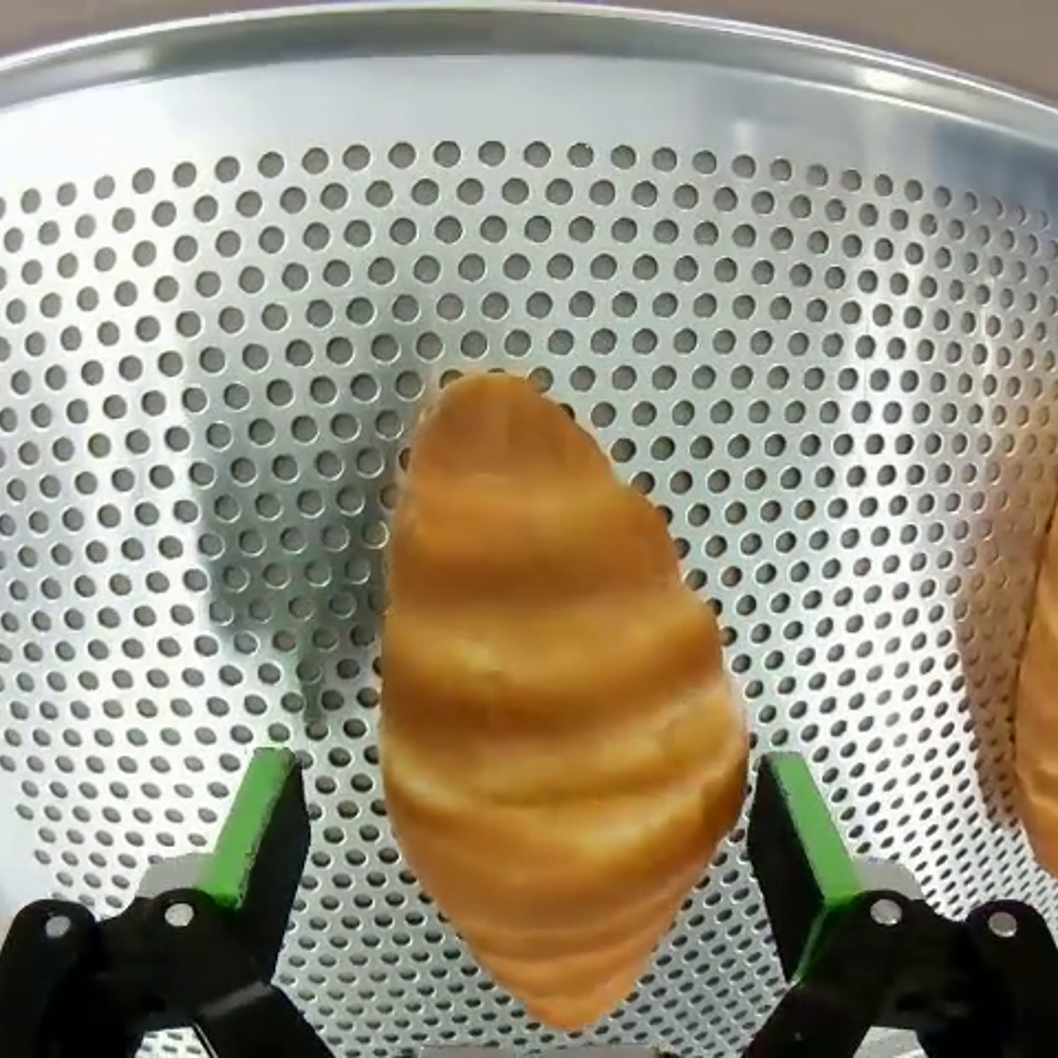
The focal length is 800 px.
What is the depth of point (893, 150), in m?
0.141
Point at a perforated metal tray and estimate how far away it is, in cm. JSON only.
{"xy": [111, 441], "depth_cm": 13.6}
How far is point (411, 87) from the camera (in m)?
0.125
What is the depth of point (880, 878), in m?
0.097
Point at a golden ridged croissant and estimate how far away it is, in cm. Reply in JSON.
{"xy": [549, 752], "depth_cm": 12.1}
